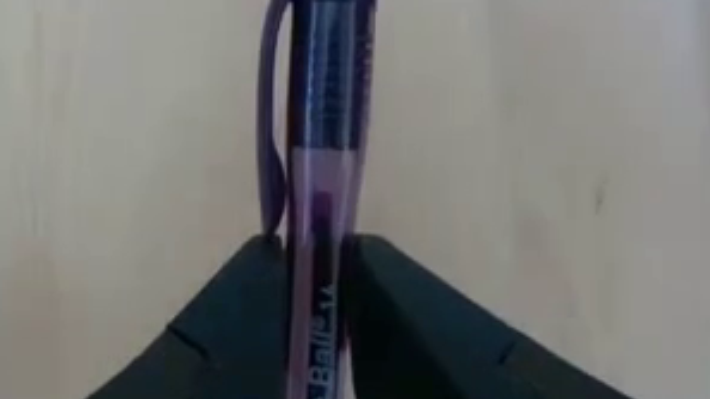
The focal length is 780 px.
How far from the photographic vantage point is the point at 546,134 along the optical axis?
0.550 ft

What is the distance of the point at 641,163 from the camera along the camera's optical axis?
0.563ft

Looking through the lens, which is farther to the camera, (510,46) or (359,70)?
(510,46)

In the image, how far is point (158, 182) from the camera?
15.1 centimetres

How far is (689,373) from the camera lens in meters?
0.172

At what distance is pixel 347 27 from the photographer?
10.0 centimetres

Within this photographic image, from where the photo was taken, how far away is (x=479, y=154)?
164 mm

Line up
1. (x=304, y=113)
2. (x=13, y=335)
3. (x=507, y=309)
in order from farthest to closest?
(x=507, y=309) > (x=13, y=335) > (x=304, y=113)

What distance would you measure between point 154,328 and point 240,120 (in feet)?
0.146

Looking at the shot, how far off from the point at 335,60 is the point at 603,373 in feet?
0.331

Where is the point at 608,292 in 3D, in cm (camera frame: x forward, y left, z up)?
(16.9, -5.1, -1.9)

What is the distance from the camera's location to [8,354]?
0.144 meters

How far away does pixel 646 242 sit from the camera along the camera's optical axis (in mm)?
171

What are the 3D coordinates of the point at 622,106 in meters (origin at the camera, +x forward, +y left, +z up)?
(0.171, -0.056, 0.020)

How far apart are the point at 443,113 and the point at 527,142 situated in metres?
0.019

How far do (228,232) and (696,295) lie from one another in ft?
0.323

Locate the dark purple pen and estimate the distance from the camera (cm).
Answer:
[328, 41], 9.9 cm

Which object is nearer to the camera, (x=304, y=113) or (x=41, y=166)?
(x=304, y=113)
